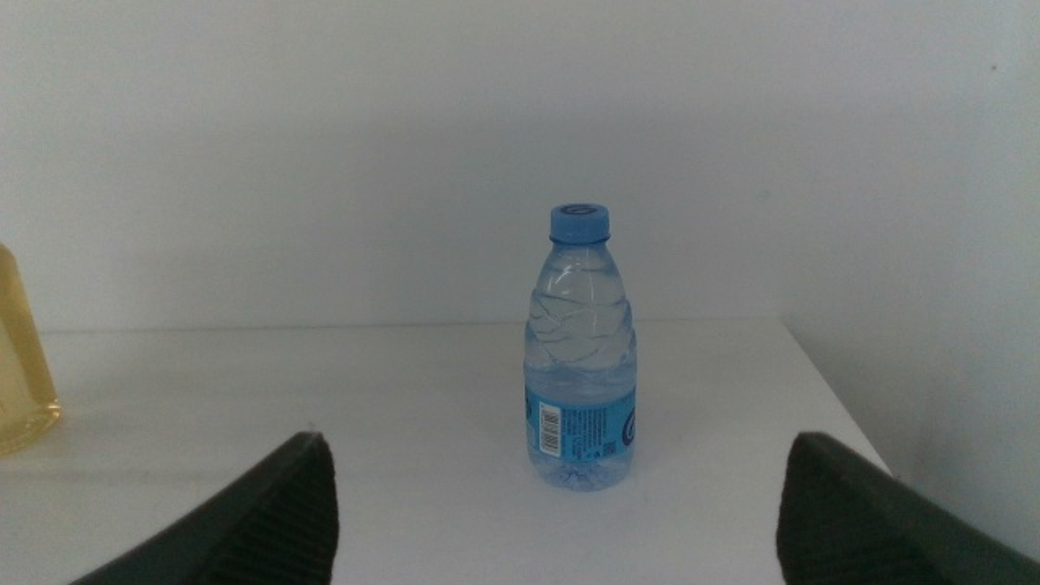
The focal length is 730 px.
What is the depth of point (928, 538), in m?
0.083
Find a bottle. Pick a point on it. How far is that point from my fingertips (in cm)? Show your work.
Where the fingertips would meet: pixel (555, 494), depth ≈ 11.9 cm
Bottle: pixel (579, 335), depth ≈ 39.3 cm
Forward = object depth − fingertip depth = 39.3 − 11.9 = 27.4 cm
Right of the fingertips ≈ 3.0 cm
Down from the fingertips ≈ -1.1 cm
Straight-line distance = √(forward² + right² + down²) = √(27.4² + 3.0² + (-1.1)²) = 27.6 cm
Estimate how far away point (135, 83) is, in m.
0.570
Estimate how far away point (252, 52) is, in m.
0.558
